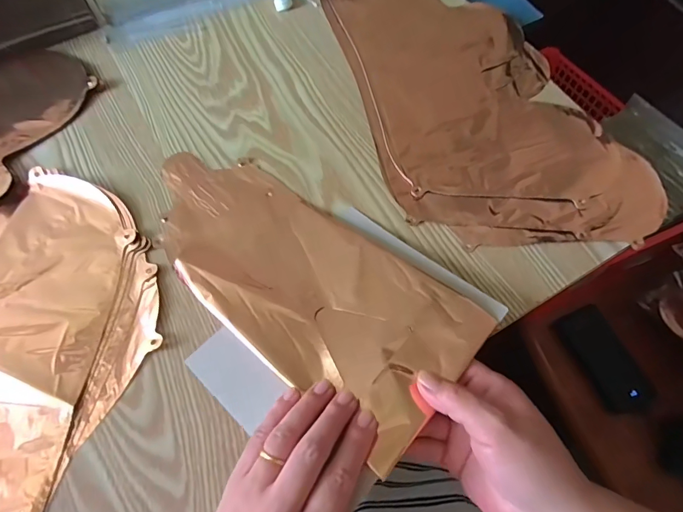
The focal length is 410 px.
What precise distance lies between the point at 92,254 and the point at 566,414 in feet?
2.23

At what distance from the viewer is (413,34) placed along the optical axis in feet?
1.57

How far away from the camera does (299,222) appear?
0.37m

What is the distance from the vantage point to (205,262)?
34.7 cm

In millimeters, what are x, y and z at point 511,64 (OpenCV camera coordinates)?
(190, -214, 459)

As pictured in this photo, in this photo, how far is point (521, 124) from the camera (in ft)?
1.39

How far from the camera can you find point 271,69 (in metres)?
0.45

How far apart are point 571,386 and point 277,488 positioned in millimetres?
579

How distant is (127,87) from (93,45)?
0.08 metres

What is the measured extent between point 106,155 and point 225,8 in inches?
9.24

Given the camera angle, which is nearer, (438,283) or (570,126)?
(438,283)

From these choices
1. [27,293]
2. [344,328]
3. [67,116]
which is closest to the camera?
[344,328]

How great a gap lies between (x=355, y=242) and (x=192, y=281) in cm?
13.8

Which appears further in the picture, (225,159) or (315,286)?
(225,159)

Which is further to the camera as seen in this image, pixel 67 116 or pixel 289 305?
pixel 67 116

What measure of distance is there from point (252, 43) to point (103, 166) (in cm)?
21.4

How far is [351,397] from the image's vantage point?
0.912ft

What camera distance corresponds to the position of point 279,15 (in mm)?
491

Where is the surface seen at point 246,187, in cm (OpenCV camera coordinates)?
(-9.0, -6.5, 39.2)

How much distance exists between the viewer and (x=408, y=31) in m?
0.48

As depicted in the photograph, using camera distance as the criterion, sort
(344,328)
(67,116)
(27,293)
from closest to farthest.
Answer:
(344,328) → (27,293) → (67,116)

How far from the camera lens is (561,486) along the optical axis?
0.23m

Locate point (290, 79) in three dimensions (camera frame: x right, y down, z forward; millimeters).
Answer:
(-56, -193, 450)
